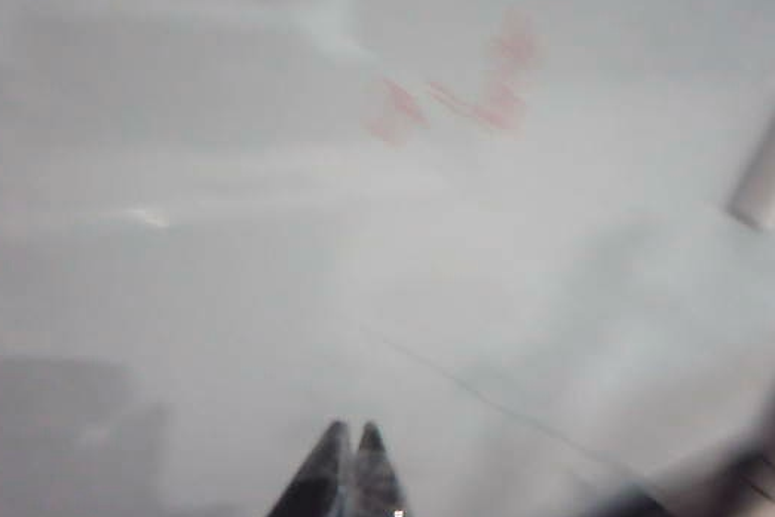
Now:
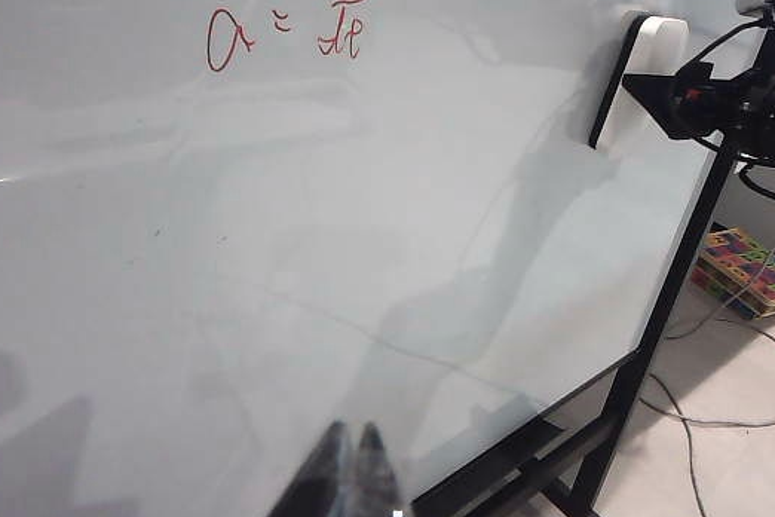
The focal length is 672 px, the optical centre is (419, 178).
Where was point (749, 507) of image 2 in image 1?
out of view
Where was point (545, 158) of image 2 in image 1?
[687, 226]
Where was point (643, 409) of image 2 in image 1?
[747, 490]
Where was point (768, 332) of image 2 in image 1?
out of view
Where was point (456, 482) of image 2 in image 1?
out of view
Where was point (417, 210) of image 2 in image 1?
[553, 267]
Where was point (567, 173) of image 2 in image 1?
[708, 243]
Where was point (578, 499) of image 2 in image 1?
out of view
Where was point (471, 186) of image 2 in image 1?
[608, 248]
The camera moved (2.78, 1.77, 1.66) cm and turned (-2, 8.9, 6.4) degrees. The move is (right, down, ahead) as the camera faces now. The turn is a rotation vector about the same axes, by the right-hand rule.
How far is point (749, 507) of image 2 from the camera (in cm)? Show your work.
Match in image 1: out of view, so can't triangulate
Depth ~ 137.1 cm
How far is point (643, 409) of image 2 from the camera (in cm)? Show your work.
Match in image 1: (747, 490)
Lens distortion: small
With the camera's turn undone = (747, 490) rotated by (2, -8.9, -6.4) degrees = (651, 414)
Parallax in x = 651 - 643 = 8 px, too small to triangulate
Depth ~ 156.5 cm
